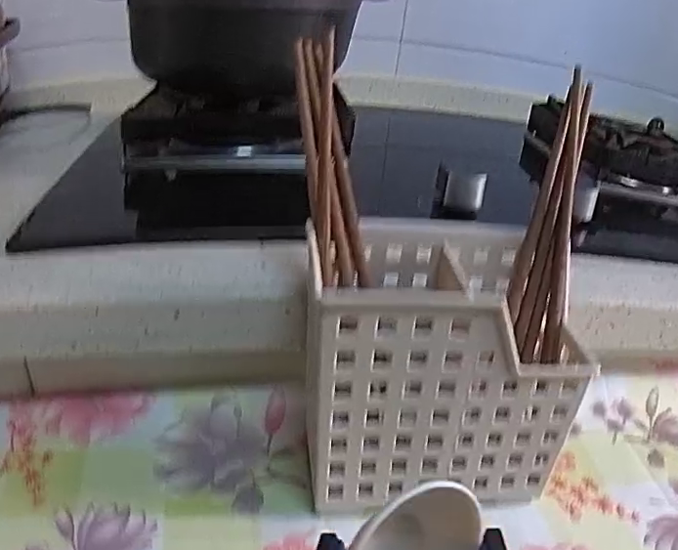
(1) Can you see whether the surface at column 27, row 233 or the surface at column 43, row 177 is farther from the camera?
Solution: The surface at column 43, row 177.
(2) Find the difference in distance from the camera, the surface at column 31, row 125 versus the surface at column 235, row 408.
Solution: Around 0.345 metres.
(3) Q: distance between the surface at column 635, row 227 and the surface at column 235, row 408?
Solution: Around 0.397 metres.
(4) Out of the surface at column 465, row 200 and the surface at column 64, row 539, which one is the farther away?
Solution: The surface at column 465, row 200.
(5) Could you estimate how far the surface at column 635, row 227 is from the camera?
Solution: Around 0.524 metres.
